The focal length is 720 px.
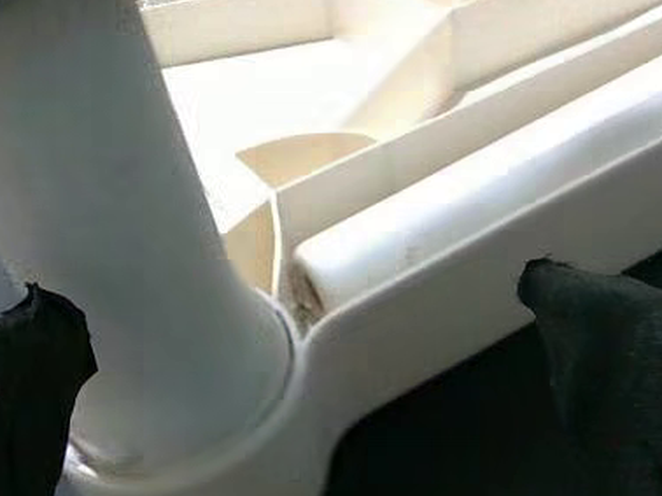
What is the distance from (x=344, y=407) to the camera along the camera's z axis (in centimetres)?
15.8

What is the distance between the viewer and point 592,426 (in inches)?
3.46

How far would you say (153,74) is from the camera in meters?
0.102

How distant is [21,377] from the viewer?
77mm

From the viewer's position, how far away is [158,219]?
107mm

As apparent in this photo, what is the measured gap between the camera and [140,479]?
12.6 cm

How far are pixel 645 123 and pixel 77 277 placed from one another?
12.6 centimetres

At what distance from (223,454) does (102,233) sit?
0.155 feet

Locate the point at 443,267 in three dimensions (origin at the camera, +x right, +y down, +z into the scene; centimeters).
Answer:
(2.1, 0.4, 14.0)

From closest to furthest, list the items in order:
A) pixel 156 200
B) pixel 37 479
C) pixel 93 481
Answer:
1. pixel 37 479
2. pixel 156 200
3. pixel 93 481

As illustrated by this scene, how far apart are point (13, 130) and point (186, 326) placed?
0.042 meters

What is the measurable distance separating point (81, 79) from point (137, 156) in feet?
0.046

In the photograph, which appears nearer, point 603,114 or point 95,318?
point 95,318

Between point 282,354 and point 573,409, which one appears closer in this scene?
point 573,409

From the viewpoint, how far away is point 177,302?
0.375 ft

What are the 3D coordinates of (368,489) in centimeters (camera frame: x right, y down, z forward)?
(0.8, 5.1, 15.4)

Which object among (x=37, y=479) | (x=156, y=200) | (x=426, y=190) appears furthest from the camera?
(x=426, y=190)

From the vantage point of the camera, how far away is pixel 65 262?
10.4 centimetres

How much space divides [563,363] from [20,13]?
0.264 feet

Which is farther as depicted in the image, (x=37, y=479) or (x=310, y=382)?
(x=310, y=382)

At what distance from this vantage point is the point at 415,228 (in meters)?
0.151

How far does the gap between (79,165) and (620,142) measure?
118 mm

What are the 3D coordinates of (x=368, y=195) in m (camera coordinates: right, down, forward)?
(0.009, -0.012, 0.172)
